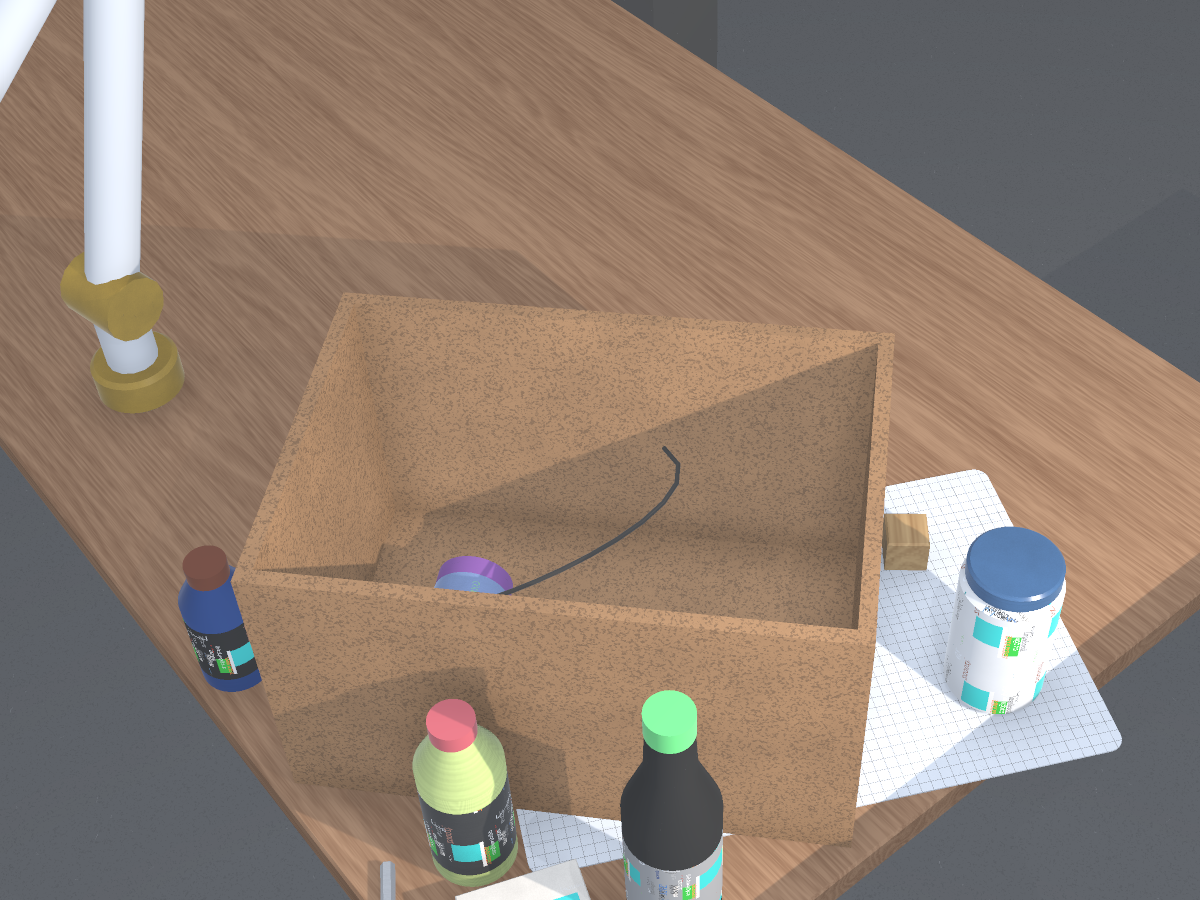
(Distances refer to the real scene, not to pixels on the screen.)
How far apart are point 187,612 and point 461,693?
0.23 meters

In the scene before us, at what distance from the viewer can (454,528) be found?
1327 millimetres

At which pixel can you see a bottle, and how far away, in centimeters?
[671, 810], 96.3 centimeters

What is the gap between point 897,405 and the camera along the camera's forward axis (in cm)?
140.3

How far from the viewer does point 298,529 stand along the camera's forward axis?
3.624ft

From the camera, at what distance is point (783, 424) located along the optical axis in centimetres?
120.4

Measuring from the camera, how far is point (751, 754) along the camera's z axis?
41.89 inches

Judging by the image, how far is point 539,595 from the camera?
1.28 m

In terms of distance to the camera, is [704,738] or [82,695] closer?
[704,738]

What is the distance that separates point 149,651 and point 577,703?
1.12m

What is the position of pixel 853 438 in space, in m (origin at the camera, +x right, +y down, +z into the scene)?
(0.178, -0.008, 1.203)

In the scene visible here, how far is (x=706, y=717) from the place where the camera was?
1.04m

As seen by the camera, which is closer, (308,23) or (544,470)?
(544,470)

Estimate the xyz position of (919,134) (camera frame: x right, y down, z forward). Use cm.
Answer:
(49.6, -49.0, 266.1)

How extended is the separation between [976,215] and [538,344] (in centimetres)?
148.8

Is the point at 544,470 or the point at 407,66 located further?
the point at 407,66

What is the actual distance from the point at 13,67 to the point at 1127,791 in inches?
52.78

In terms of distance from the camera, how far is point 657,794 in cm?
96.0
